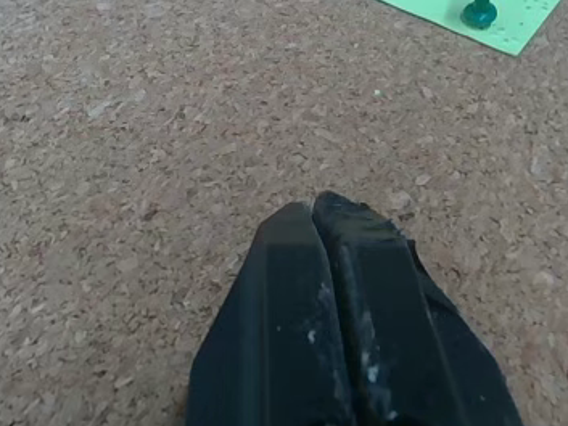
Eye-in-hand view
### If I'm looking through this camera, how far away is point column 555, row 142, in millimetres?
126 mm.

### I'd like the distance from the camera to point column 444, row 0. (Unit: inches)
6.1 in.

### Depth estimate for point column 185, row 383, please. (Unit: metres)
0.092 m.

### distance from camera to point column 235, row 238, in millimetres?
108 mm.

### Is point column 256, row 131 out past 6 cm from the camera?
Yes.

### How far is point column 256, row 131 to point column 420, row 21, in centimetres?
5.5 cm.

